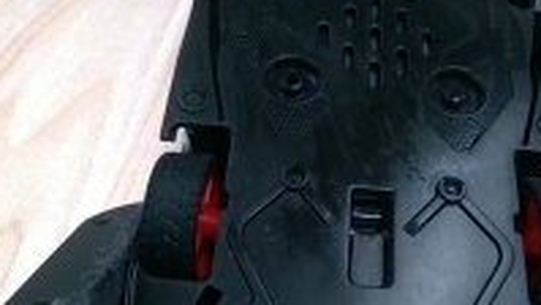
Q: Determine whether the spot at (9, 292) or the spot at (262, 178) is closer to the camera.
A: the spot at (262, 178)
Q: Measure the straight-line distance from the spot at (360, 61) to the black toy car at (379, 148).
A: 1.5 cm
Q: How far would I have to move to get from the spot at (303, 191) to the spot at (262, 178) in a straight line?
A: 0.6 cm
